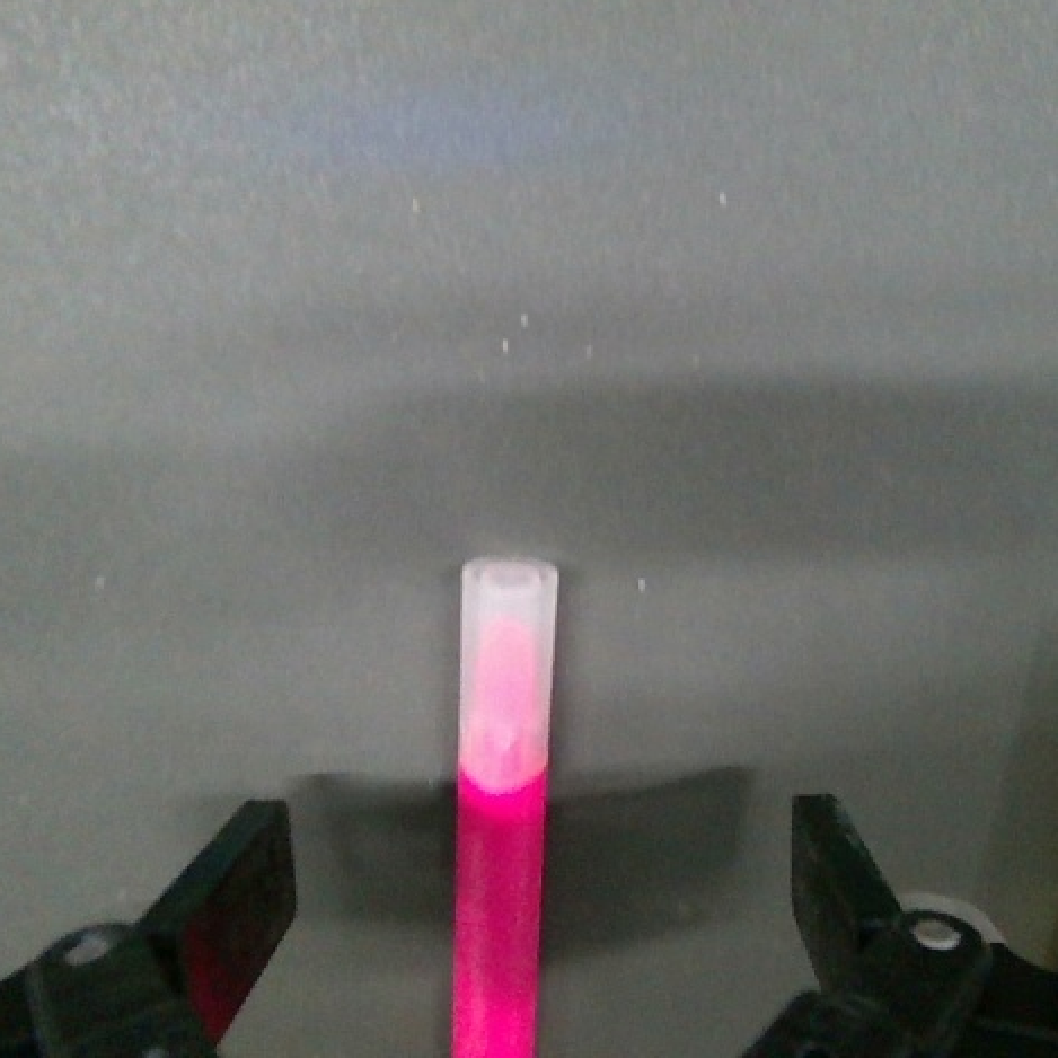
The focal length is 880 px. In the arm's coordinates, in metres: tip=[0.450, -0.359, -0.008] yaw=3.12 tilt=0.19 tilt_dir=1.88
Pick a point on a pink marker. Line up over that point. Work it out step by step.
Pink marker: at (499, 878)
Going straight down, the gripper lands at: (545, 856)
Gap right in the picture ≈ -0.009 m
Gap up in the picture ≈ 0.000 m
Picture right, in the arm's axes = (cos(yaw), sin(yaw)) = (cos(3.12), sin(3.12)) = (-1.000, 0.022)
Picture up, in the arm's axes = (-sin(yaw), cos(yaw)) = (-0.022, -1.000)
Move = gap right × picture right + gap up × picture up = -0.009 × (-1.000, 0.022) + 0.000 × (-0.022, -1.000) = (0.009, 0.000) m
New position = tip + move = (0.450, -0.359) + (0.009, 0.000) = (0.459, -0.359) m
Distance to move = √(0.009² + 0.000²) = 0.009 m
Lined up to begin with (within 0.02 m)? 0.009 < 0.02, so yes
